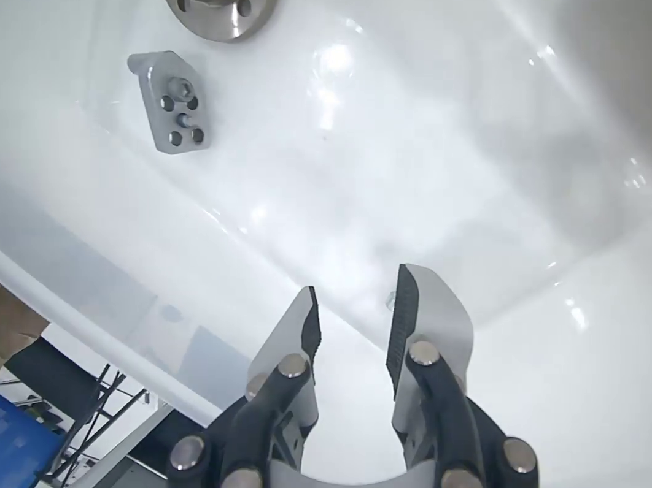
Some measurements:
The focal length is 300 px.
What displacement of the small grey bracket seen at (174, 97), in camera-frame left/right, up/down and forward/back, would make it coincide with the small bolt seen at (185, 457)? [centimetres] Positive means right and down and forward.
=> [+5.5, +13.0, -7.5]
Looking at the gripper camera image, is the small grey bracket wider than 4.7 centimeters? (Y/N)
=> N
